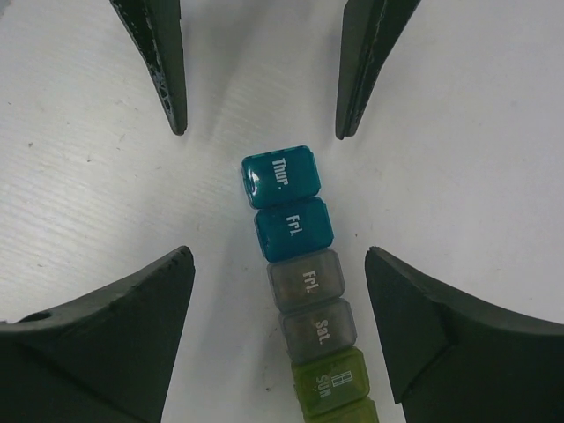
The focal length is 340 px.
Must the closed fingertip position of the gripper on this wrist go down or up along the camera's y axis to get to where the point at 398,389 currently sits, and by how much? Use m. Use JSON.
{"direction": "down", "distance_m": 0.039}

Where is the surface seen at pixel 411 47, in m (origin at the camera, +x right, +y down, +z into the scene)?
(0.086, -0.113, 0.229)

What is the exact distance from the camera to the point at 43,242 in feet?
0.586

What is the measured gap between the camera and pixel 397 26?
13.4cm

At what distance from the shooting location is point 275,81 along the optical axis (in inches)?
8.21

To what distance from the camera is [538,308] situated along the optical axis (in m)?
0.244

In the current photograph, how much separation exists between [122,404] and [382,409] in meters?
0.182

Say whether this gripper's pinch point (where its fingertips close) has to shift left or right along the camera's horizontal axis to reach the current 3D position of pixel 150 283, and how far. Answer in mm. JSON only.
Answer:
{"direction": "left", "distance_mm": 38}

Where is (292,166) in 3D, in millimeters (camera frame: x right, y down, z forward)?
(5, -26, 185)

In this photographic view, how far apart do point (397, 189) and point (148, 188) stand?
0.504 ft

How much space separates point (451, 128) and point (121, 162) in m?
0.212

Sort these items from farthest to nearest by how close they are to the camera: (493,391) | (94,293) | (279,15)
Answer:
1. (279,15)
2. (94,293)
3. (493,391)

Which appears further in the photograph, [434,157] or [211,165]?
[434,157]

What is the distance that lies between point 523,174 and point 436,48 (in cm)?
10.9

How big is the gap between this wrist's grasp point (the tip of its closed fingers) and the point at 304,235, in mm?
37

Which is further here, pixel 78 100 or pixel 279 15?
pixel 279 15

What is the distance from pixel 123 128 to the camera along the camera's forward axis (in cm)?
18.9

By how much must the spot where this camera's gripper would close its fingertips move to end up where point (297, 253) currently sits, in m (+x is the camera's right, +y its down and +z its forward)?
(0.009, 0.003, 0.034)

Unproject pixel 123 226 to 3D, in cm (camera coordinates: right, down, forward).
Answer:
(-8.8, 0.7, 18.7)

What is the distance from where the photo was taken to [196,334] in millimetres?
194

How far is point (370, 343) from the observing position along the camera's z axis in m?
0.216

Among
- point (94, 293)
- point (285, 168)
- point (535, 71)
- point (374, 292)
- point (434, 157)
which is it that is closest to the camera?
point (94, 293)

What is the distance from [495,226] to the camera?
0.239 meters

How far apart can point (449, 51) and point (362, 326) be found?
0.196 m

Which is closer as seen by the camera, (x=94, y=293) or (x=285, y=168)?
(x=94, y=293)

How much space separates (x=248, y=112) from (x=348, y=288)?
0.407 feet

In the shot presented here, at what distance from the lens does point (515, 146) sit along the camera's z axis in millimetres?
245
